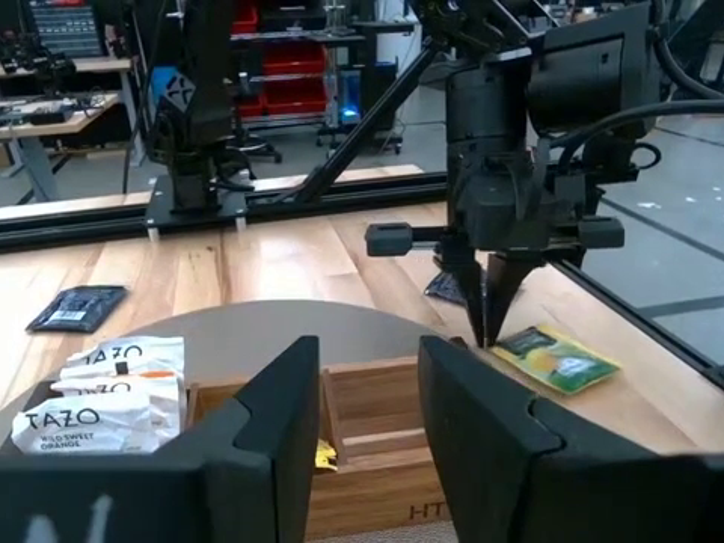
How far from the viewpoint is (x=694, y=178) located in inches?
133.24

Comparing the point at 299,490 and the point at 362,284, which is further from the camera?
the point at 362,284

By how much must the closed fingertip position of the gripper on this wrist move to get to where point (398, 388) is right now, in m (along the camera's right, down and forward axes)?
(0.020, 0.052, 0.192)

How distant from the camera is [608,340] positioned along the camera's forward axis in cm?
40.4

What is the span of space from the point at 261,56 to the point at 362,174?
3.659 metres

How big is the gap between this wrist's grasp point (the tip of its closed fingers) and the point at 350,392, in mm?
193

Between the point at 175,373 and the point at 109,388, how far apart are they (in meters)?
0.034

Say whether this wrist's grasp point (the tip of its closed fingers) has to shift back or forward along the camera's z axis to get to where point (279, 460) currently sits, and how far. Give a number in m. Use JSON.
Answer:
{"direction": "back", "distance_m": 0.048}

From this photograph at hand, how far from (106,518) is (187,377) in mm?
348

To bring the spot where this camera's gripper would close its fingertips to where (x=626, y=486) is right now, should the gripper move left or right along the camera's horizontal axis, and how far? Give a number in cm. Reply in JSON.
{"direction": "right", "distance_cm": 2.1}

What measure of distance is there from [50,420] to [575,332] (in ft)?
1.230

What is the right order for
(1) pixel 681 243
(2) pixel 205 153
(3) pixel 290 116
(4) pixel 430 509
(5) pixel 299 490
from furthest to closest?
(3) pixel 290 116
(1) pixel 681 243
(2) pixel 205 153
(4) pixel 430 509
(5) pixel 299 490

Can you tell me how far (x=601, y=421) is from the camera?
12.76 inches

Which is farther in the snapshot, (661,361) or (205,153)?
(205,153)

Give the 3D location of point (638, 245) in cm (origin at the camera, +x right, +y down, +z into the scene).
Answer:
(136.0, -13.0, 250.2)

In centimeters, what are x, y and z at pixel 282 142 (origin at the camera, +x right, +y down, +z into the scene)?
(-66.2, -106.7, 401.3)

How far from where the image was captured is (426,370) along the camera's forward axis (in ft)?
0.323

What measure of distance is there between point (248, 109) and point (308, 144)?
648 millimetres

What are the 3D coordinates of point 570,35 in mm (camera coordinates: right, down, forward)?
(124, -141, 300)

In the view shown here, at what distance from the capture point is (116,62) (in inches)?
124.94

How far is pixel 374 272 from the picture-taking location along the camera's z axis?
504mm

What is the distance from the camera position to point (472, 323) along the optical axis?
385 mm

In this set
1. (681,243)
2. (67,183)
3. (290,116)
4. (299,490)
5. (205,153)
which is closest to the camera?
(299,490)

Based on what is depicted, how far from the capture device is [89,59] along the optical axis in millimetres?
3218

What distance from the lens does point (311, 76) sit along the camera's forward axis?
158.52 inches

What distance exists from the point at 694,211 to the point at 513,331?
3041 mm

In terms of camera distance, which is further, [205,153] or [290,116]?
[290,116]
